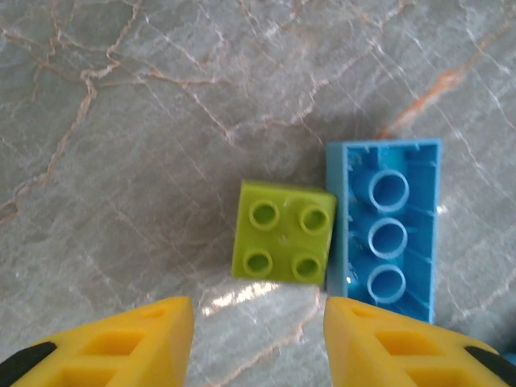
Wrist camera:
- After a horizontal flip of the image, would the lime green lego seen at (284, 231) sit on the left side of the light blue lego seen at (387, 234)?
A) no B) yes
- A) no
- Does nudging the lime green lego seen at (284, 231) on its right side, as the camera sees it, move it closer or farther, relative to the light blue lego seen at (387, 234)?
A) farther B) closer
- A) farther
